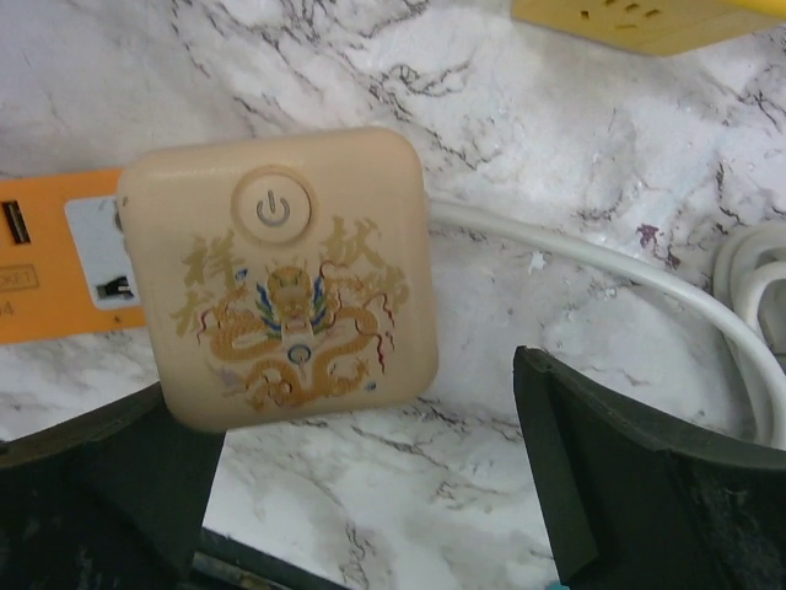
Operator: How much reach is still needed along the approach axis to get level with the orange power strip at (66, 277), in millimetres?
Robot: 18 mm
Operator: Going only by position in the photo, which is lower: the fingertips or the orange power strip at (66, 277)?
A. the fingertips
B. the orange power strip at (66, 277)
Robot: A
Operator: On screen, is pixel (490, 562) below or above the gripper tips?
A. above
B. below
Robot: B
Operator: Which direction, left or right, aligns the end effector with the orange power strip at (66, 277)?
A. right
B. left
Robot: B
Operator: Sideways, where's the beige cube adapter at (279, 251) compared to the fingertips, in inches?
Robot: left by 0.6 in
